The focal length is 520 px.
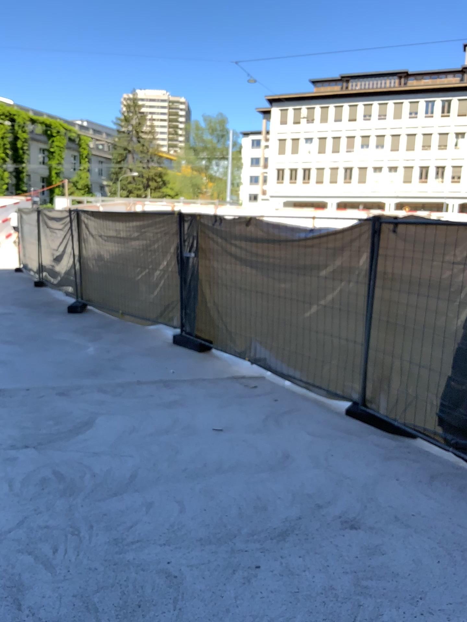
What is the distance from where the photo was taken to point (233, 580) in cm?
241

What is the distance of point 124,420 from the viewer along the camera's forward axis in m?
4.57

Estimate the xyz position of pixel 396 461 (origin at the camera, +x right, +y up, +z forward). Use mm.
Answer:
(1203, -1134, 3893)

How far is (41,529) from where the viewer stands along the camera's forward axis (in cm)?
277

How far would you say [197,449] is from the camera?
3.97 metres

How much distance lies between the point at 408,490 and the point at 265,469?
955 millimetres

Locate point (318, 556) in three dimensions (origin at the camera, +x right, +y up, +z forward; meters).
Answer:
(0.42, -1.24, 2.63)

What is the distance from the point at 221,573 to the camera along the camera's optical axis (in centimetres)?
246

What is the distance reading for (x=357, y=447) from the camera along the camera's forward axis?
4.16m

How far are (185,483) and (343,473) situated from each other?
1.10 meters

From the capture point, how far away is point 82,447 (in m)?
3.93

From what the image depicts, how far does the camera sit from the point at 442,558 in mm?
2660

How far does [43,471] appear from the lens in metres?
3.49

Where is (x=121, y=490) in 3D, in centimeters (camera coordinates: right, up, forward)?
(-70, -113, 324)

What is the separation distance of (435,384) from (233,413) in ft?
5.93
